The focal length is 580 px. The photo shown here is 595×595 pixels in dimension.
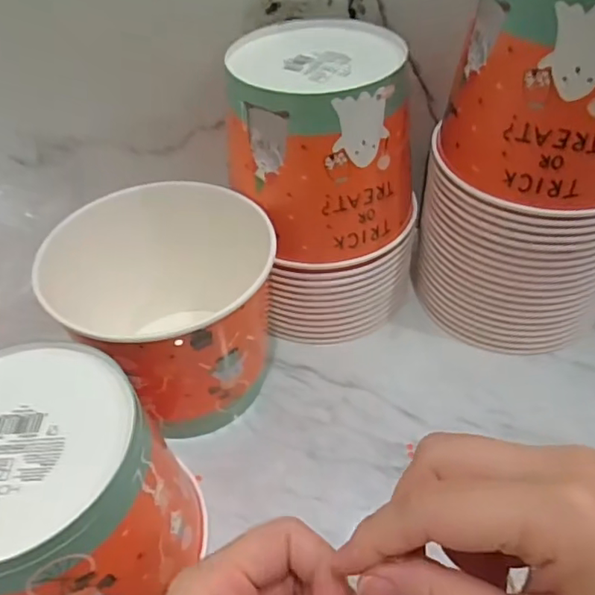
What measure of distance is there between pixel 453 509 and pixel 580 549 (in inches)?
1.45

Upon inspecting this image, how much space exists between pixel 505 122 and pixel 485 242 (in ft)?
0.331

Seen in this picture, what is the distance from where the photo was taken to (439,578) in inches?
7.85

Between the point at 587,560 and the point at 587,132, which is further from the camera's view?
the point at 587,132

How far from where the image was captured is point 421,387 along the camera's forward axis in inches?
18.85

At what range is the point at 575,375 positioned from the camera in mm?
478

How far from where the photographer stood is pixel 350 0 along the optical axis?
0.468 m

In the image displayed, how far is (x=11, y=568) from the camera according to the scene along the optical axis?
0.841ft

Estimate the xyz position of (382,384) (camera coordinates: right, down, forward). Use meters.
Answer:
(0.070, 0.072, 0.479)

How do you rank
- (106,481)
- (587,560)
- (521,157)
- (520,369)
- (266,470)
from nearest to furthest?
(587,560) → (106,481) → (521,157) → (266,470) → (520,369)

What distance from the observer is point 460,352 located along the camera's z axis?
1.660ft

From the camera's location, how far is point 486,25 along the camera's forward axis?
36.7 centimetres

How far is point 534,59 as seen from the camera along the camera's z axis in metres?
0.347

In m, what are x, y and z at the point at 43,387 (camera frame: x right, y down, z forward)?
(-0.144, 0.051, 0.329)

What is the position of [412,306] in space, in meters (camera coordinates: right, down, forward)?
(0.107, 0.009, 0.541)

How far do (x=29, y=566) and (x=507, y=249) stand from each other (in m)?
0.368

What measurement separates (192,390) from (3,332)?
19.0 centimetres

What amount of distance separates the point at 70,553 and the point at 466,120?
1.171ft

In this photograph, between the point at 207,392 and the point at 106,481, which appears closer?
the point at 106,481

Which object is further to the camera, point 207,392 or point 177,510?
point 207,392

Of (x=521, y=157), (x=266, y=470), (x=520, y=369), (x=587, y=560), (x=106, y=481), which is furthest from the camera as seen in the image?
(x=520, y=369)

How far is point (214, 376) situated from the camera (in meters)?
0.401

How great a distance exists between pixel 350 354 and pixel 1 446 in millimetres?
282
